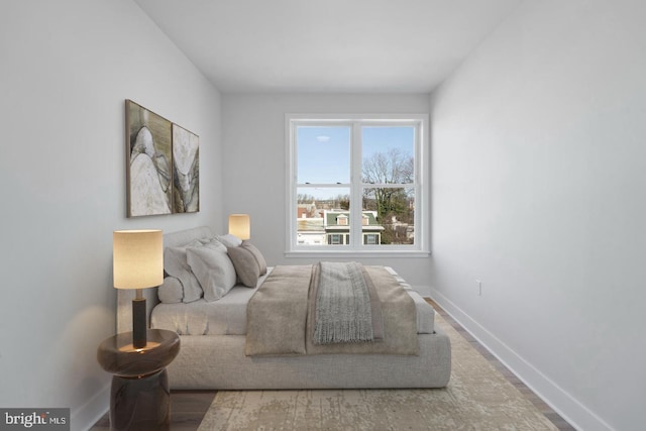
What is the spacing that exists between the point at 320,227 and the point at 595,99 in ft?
11.8

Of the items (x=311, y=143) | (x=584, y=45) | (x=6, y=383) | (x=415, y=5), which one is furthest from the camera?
(x=311, y=143)

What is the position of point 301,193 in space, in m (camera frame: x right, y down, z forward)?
(-0.30, -0.31, 5.14)

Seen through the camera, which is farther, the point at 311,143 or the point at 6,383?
the point at 311,143

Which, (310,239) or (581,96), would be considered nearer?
(581,96)

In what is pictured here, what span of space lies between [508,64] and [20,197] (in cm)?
329

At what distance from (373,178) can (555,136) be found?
9.54ft

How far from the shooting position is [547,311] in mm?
2418

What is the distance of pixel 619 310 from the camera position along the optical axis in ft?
6.06

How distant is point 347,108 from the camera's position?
4.91m

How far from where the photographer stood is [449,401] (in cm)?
236

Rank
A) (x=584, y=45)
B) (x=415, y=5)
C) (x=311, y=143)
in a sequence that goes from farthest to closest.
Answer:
(x=311, y=143), (x=415, y=5), (x=584, y=45)

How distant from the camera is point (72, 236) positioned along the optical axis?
1.99 m

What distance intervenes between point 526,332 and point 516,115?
63.3 inches

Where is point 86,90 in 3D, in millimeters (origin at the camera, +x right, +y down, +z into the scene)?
(-1351, -714, 2102)

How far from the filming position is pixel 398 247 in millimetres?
5105

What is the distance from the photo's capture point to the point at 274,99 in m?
4.90

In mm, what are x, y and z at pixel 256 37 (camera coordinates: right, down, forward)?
(-585, -1572, 3258)

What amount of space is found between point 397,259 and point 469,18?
2988 mm

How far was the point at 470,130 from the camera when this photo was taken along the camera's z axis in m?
3.66

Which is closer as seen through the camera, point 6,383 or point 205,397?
point 6,383

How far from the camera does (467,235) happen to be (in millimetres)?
3762

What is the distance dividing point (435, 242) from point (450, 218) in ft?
2.13
